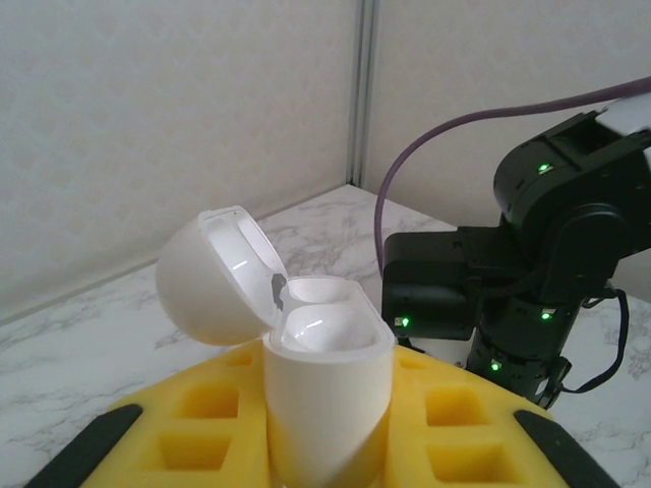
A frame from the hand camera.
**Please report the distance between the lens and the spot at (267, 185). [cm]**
79.6 centimetres

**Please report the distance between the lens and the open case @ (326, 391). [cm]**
5.5 centimetres

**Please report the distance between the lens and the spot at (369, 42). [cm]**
81.2 centimetres

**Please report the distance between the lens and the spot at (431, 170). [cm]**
83.9 centimetres

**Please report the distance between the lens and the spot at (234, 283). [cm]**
7.0 centimetres

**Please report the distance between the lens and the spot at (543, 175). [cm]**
20.5 centimetres

